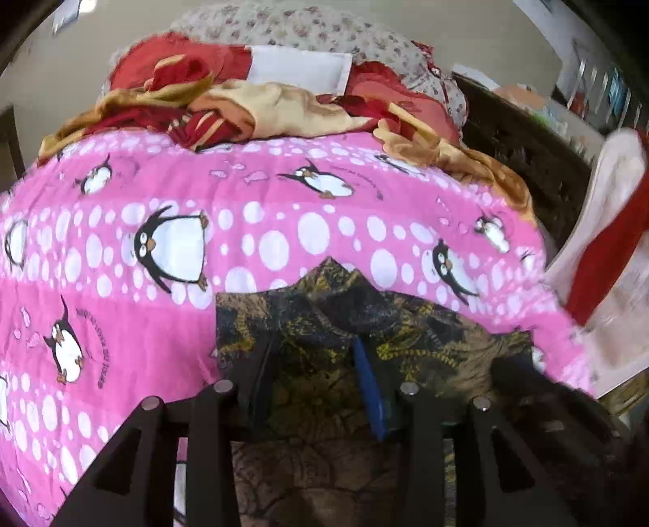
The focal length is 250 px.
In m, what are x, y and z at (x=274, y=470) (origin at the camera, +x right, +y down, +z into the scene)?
(-0.018, 0.086, 0.085)

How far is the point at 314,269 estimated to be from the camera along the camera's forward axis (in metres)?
0.130

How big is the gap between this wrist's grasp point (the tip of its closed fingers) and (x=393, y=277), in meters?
0.058

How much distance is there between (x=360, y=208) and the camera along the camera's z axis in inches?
5.73

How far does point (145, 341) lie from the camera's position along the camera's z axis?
0.112 meters

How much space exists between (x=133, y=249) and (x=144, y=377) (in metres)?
0.074

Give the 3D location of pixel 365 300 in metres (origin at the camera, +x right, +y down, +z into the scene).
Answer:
(0.025, 0.011, 0.119)

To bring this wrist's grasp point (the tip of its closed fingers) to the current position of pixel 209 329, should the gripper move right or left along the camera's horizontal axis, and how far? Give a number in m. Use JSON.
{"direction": "left", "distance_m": 0.055}

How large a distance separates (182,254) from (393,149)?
0.841ft

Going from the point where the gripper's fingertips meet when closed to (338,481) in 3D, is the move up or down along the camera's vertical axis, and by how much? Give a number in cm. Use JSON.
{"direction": "down", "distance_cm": 5.6}

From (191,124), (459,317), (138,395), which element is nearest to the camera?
(138,395)

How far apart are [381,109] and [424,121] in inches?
15.81

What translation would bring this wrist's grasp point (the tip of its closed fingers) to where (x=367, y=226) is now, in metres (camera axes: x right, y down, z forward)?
(0.032, -0.064, 0.011)

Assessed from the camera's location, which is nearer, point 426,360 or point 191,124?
point 426,360

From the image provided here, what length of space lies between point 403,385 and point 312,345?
0.046 meters

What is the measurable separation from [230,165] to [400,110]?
269mm

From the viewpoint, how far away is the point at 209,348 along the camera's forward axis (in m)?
0.119

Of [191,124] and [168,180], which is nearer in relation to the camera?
[168,180]

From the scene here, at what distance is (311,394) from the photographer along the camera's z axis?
0.105 meters

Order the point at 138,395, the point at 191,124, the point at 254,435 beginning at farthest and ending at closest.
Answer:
the point at 191,124 → the point at 138,395 → the point at 254,435

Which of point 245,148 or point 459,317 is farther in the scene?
point 245,148

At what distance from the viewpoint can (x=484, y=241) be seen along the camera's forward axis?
0.199 meters

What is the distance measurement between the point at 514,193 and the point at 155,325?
525 mm

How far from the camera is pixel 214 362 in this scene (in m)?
0.117

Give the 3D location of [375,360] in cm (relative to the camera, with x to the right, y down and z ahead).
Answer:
(2.4, 3.3, 9.2)

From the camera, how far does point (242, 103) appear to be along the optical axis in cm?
18.6

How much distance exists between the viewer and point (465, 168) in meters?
0.343
